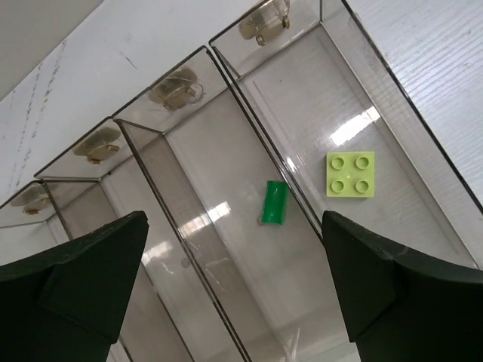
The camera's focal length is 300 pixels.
<question>I'm curious how wide the green lego seen at (349, 169) is. [metres] Just the number.</question>
<answer>0.031</answer>
<question>What's the camera depth reading for the green lego seen at (349, 169)? [metres] Just the number.</question>
<answer>0.202</answer>
